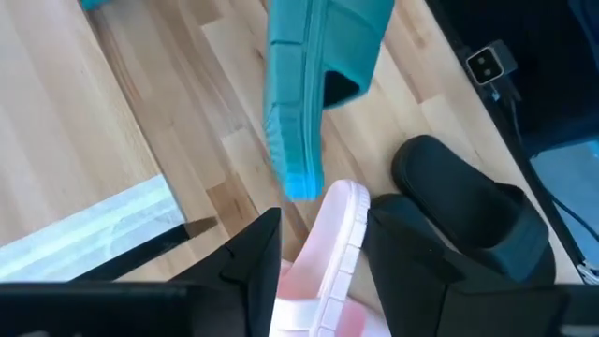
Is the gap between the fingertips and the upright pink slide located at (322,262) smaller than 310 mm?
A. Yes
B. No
A
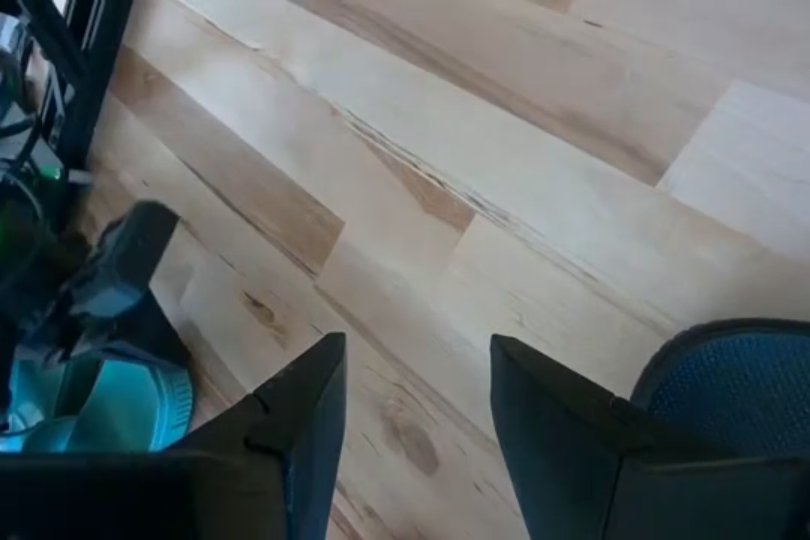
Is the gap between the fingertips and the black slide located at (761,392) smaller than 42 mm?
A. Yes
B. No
B
